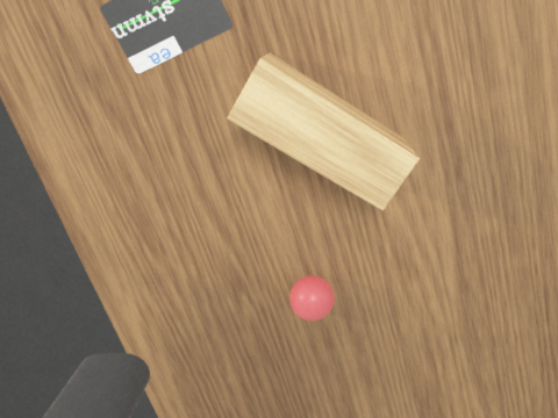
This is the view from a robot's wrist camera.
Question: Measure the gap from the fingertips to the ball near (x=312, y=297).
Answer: 32.3 cm

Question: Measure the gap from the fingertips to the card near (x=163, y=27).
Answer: 35.0 cm

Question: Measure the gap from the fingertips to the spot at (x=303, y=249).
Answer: 34.4 cm

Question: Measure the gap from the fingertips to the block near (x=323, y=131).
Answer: 24.8 cm

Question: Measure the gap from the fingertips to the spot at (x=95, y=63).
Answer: 37.1 cm

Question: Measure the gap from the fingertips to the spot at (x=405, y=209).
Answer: 33.8 cm

